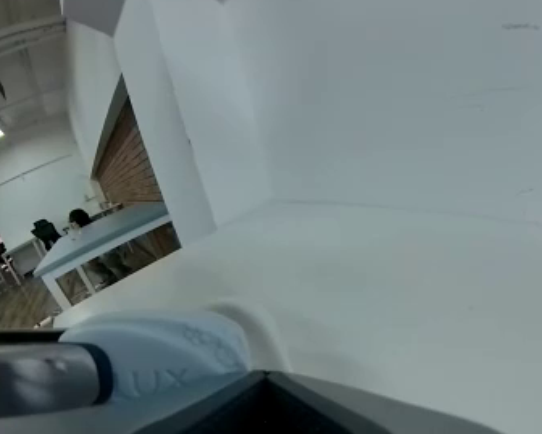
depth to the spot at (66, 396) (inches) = 2
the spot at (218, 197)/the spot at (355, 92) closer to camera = spot at (355, 92)
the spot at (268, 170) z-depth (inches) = 26
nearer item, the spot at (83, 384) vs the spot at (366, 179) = spot at (83, 384)
